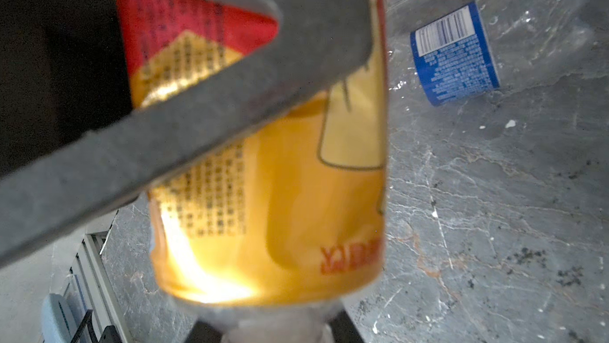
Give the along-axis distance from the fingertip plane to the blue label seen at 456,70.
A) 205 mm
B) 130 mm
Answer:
B
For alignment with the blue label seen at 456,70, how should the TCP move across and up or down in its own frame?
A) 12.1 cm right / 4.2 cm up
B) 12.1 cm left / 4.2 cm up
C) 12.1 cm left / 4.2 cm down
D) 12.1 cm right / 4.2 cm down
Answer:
A
